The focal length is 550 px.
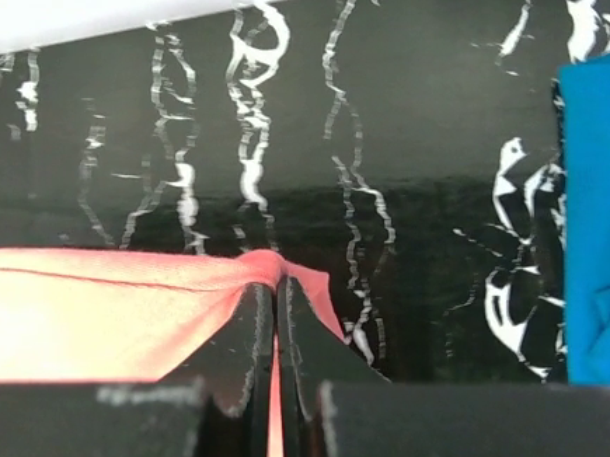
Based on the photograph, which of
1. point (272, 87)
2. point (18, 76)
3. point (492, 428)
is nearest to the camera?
point (492, 428)

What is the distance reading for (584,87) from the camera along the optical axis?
188 mm

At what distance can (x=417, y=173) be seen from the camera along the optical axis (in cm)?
21.8

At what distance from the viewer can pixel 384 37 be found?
0.732 feet

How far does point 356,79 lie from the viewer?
226 mm

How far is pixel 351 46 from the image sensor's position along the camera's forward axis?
0.227 metres

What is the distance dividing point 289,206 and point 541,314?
0.106m

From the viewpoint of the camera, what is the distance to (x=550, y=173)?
202 millimetres

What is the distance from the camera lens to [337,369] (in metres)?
0.085

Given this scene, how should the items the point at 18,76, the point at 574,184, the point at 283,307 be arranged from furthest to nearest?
the point at 18,76
the point at 574,184
the point at 283,307

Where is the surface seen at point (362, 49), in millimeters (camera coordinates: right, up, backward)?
(24, 74, -226)

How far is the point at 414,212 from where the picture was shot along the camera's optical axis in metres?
0.217

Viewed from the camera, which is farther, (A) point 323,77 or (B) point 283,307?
(A) point 323,77

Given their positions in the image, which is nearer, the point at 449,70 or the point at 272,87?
the point at 449,70

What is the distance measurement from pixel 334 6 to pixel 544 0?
0.267 ft

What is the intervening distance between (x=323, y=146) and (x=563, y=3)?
0.340 feet

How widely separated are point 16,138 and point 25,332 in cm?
10.6

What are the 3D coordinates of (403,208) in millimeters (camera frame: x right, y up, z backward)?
(39, 8, -219)

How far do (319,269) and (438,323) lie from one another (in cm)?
5.1

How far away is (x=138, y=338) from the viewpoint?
0.223m

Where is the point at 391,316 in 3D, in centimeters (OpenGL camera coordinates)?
(3.4, -3.4, -21.9)

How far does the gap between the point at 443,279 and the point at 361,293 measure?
3.3 centimetres

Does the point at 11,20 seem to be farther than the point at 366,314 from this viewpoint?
Yes
